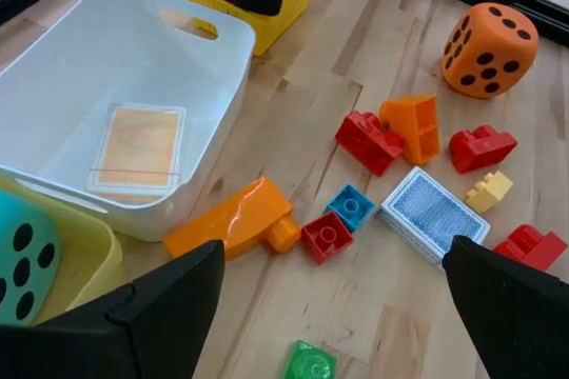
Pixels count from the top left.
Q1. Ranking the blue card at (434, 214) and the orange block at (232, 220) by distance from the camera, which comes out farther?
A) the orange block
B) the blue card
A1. B) the blue card

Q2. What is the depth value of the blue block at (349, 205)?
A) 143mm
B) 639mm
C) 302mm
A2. C) 302mm

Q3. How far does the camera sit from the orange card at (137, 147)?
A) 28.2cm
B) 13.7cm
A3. A) 28.2cm

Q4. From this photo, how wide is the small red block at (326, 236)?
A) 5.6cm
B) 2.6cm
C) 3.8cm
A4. C) 3.8cm

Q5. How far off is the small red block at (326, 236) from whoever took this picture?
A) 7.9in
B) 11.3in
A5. B) 11.3in

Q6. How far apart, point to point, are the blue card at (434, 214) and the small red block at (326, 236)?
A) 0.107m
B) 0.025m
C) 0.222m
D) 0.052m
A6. A) 0.107m

